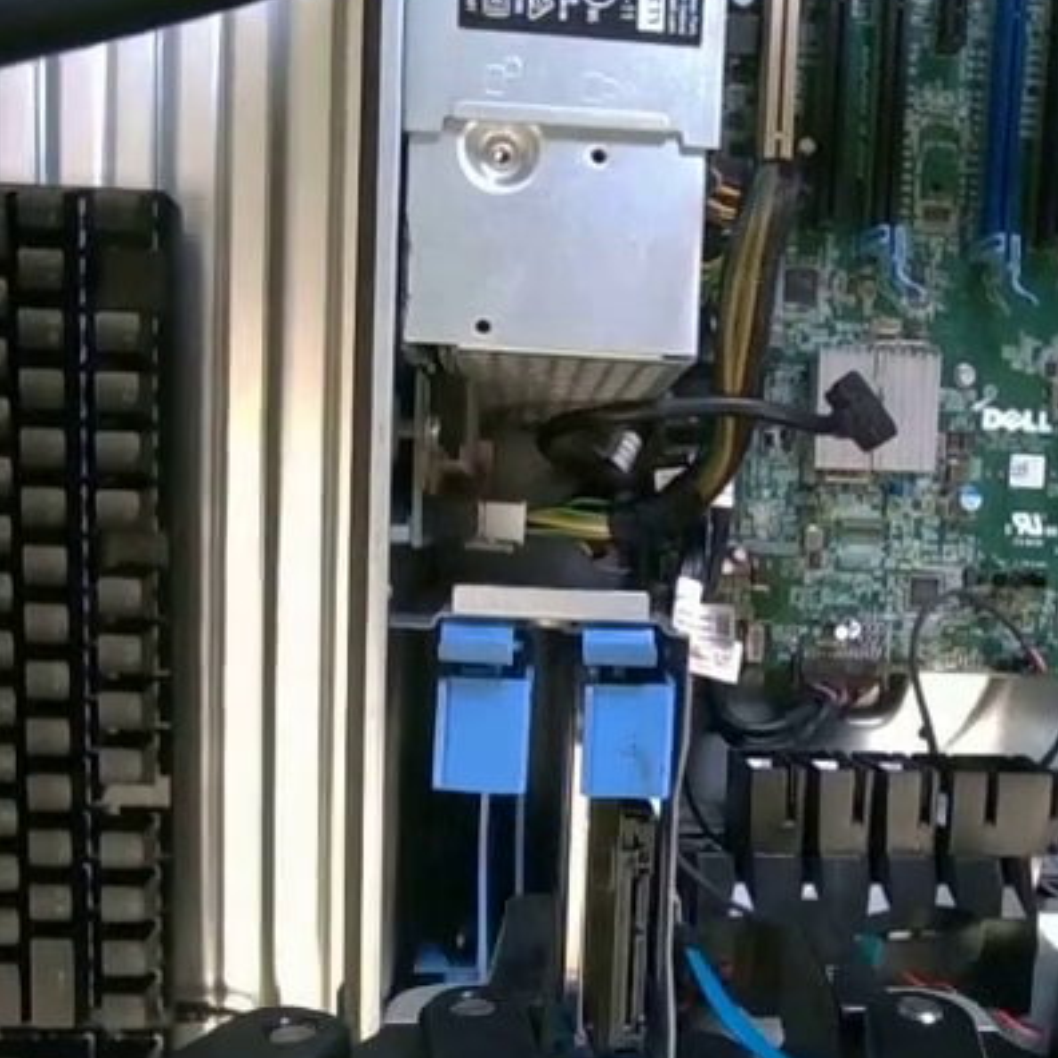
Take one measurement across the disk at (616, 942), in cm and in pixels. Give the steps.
Physical size: about 6.1 cm
Edge pixels: (609, 1051), (625, 806)
Apparent size = sqrt((625 - 609)^2 + (1051 - 806)^2) = 246 px
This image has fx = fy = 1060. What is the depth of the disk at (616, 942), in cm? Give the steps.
Distance from the camera = focal length * physical size / apparent size = 1060 * 6.1 / 246 = 26.3 cm
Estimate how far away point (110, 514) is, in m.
0.347
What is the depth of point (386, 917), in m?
0.243
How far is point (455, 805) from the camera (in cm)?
27.5
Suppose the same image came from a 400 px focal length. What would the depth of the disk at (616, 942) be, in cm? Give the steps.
Distance from the camera = focal length * physical size / apparent size = 400 * 6.1 / 246 = 9.9 cm
